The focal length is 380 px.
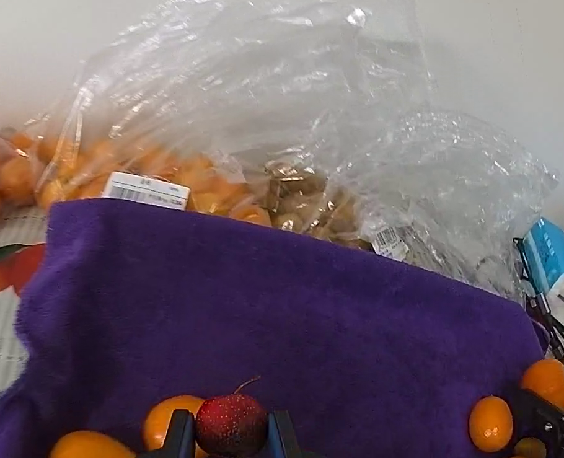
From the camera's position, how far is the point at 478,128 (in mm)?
295

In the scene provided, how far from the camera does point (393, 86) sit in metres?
0.301

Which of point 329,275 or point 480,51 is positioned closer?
point 329,275

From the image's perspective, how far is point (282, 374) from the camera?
19.2 cm

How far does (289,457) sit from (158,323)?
0.130 m

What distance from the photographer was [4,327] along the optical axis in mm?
166

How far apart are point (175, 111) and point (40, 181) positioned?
0.354 feet

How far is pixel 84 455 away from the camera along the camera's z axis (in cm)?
10.7

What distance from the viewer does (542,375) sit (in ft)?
0.636

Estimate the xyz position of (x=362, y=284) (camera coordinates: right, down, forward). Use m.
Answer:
(0.053, 0.035, 0.246)

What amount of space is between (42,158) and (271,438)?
24.6 centimetres

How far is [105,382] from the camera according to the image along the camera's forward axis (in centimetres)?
15.5

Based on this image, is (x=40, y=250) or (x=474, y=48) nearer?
(x=40, y=250)

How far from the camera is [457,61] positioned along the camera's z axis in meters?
0.324

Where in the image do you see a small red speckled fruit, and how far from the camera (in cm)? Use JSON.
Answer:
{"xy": [233, 426], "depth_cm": 9.8}

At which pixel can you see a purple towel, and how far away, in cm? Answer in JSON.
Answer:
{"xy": [267, 303], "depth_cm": 22.5}

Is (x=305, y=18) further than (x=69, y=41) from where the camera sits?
No

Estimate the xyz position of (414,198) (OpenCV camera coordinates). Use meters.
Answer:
(0.109, -0.029, 0.305)

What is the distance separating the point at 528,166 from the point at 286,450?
323 millimetres
